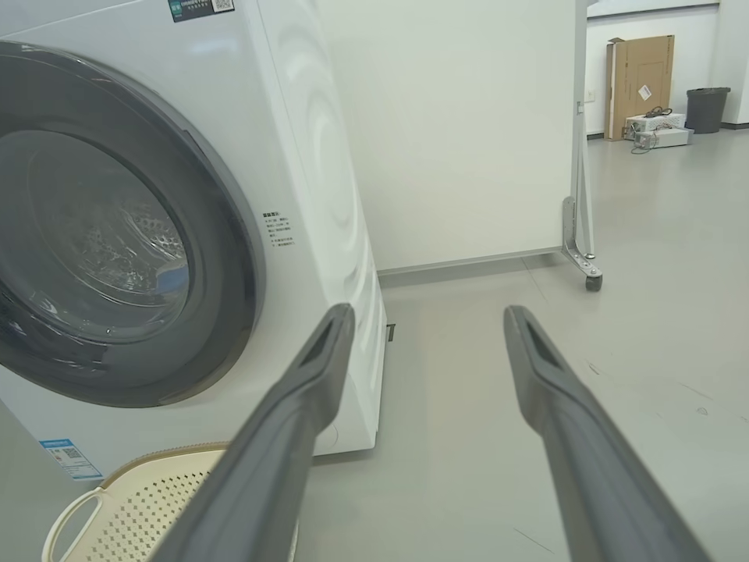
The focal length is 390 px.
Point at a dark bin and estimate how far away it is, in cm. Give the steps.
Location: (707, 98)
Opposite edges: (707, 132), (709, 88)
Size in pixels = √((709 − 707)² + (132 − 88)²) = 44 px
Real size ≈ 27.3 cm
Depth = focal length × real size ÷ size in pixels = 390 × 27.3 ÷ 44 = 242.0 cm
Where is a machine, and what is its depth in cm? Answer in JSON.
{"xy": [142, 239], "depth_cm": 54.4}
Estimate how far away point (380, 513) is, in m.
0.602
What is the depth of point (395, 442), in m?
0.722
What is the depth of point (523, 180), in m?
1.072
